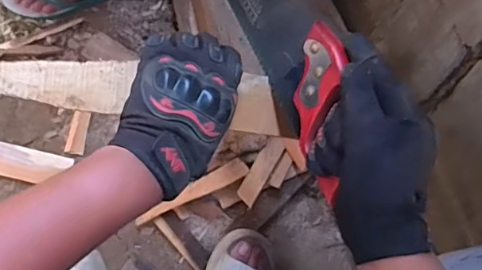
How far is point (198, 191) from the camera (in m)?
0.88
